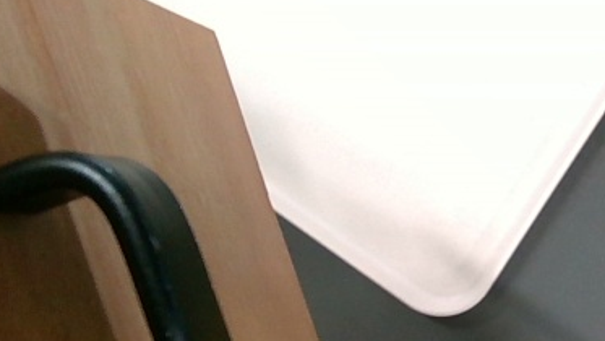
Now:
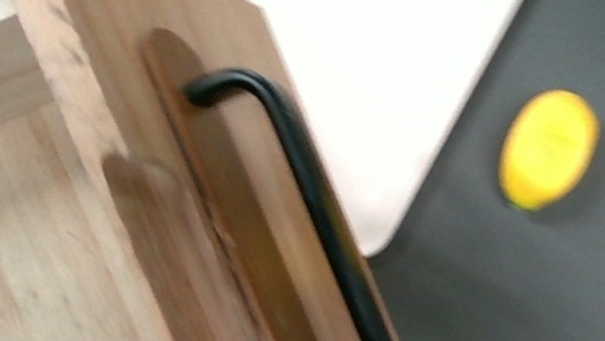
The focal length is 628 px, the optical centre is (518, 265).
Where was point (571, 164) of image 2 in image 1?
out of view
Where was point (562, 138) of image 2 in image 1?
out of view
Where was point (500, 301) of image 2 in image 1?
out of view
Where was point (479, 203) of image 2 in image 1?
out of view
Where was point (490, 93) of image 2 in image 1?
out of view
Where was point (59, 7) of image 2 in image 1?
out of view
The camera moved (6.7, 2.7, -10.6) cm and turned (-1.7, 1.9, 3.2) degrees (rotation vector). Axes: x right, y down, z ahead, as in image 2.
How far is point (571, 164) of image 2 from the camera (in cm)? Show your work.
Match in image 1: out of view, so can't triangulate
Depth: about 41.7 cm
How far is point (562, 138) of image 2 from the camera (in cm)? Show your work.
Match in image 1: out of view, so can't triangulate
Depth: about 41.7 cm
